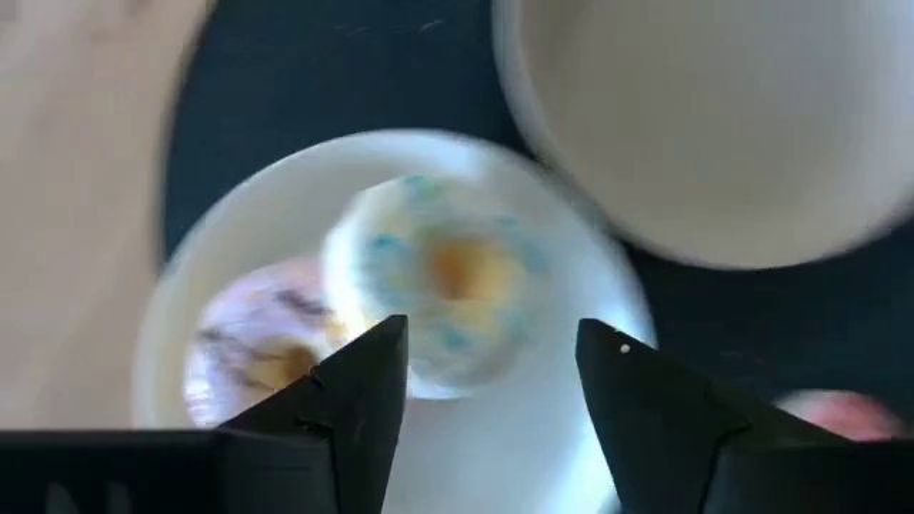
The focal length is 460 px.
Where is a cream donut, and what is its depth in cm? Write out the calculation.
Position in the image: (433, 257)
Endpoints: (349, 204), (517, 353)
Size in pixels = sqrt((517 - 349)**2 + (353 - 204)**2) = 225 px
True size ~ 7.9 cm
Distance = focal length * true size / size in pixels = 460 * 7.9 / 225 = 16.2 cm
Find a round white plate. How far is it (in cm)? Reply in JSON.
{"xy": [500, 454], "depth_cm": 20.5}
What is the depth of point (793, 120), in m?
0.216
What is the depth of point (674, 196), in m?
0.207
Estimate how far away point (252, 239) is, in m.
0.181
